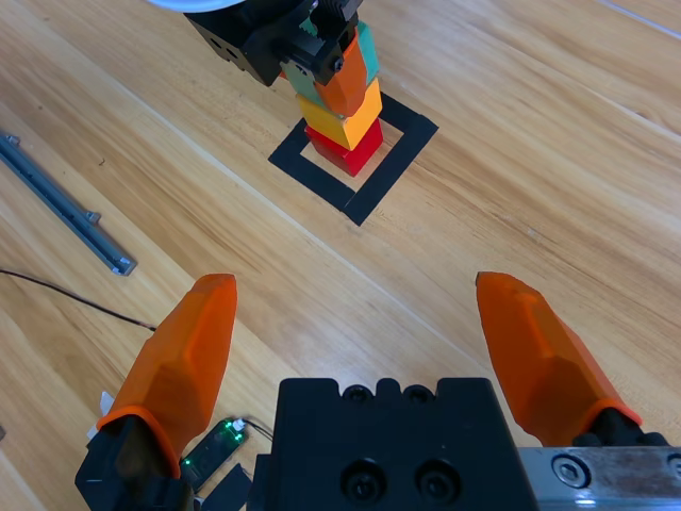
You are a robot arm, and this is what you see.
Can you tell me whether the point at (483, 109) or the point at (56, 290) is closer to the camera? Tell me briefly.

the point at (483, 109)

